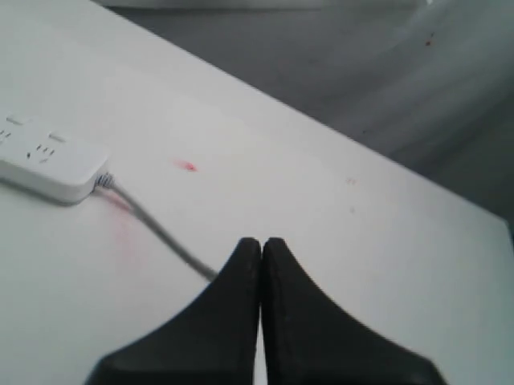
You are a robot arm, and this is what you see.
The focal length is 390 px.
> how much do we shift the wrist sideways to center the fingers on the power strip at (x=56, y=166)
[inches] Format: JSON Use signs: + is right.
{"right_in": -7.3}
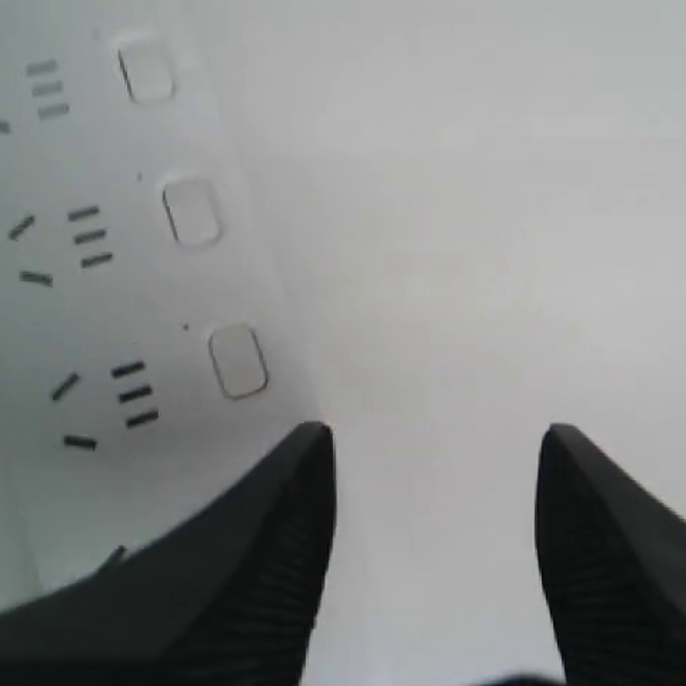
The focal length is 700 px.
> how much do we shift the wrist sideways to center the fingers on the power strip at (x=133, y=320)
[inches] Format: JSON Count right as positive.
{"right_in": -3.0}
